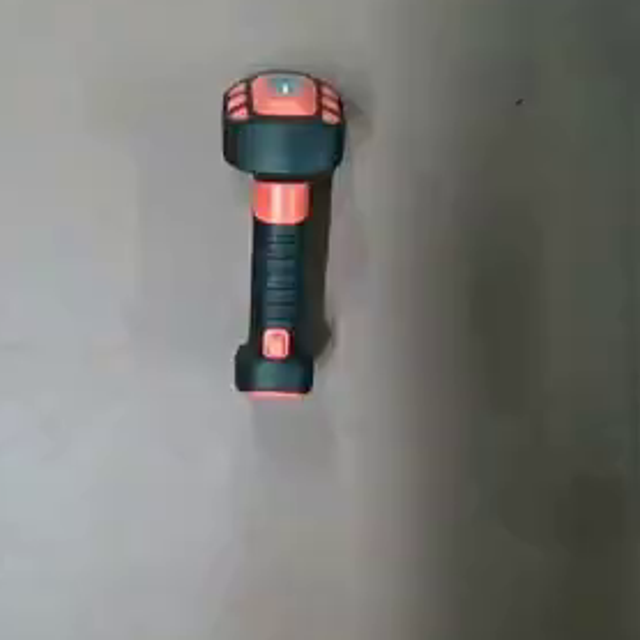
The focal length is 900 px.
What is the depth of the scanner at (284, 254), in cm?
51.2
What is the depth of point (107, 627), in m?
0.634
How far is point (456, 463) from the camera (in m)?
0.608
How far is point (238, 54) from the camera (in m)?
0.558
